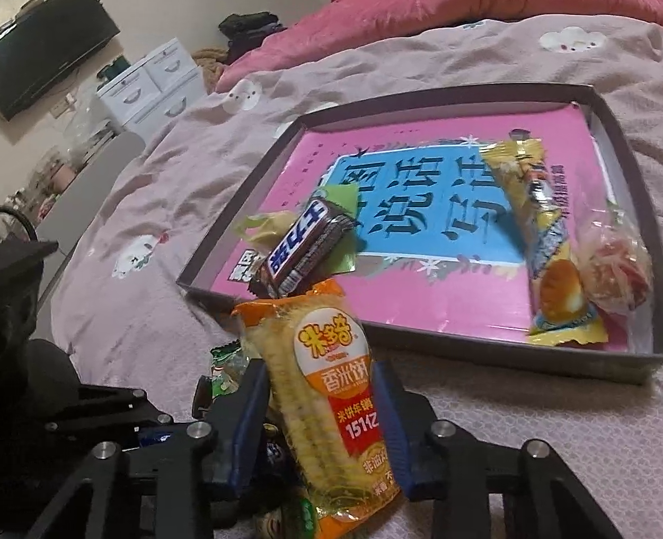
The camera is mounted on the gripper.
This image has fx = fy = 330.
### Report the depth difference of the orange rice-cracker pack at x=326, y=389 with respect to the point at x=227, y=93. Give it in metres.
-0.473 meters

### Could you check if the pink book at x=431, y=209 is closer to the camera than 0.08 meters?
no

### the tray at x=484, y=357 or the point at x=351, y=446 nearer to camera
the point at x=351, y=446

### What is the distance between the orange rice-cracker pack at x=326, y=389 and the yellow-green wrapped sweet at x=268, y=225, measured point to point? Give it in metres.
0.143 meters

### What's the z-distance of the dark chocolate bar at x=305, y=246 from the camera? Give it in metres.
0.195 meters

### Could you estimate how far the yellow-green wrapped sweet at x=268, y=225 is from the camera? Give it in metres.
0.220 meters

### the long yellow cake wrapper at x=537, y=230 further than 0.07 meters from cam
yes

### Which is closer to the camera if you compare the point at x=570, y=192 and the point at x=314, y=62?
the point at x=570, y=192

